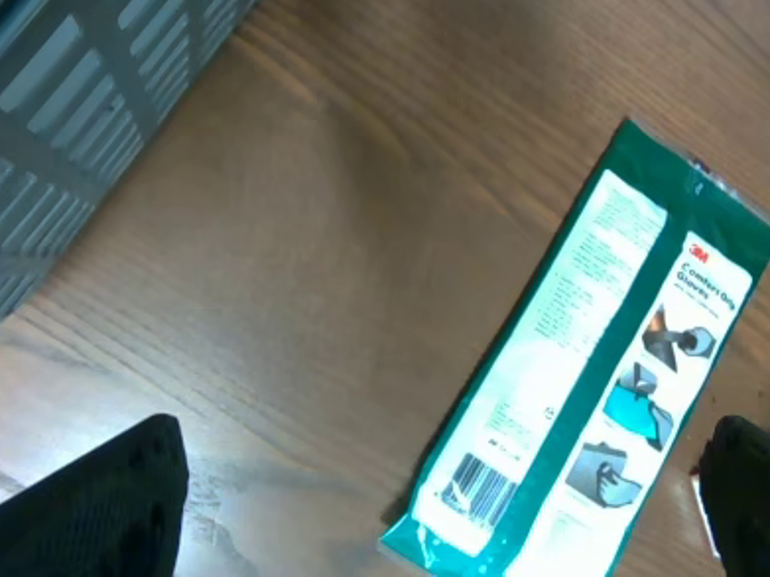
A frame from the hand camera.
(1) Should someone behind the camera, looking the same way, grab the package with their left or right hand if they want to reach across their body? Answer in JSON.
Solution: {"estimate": "left"}
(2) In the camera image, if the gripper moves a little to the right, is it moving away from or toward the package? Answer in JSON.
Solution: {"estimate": "toward"}
